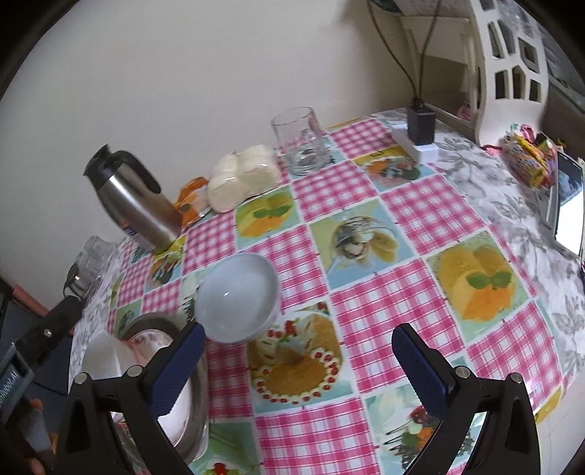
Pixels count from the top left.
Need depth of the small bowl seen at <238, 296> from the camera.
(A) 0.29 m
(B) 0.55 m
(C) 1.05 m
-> A
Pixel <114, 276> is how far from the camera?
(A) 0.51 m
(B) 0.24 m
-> A
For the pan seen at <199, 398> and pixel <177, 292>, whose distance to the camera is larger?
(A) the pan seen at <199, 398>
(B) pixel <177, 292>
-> B
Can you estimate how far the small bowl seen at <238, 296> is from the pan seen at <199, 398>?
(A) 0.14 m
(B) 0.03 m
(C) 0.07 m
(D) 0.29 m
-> A
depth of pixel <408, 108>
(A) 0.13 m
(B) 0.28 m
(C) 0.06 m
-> B
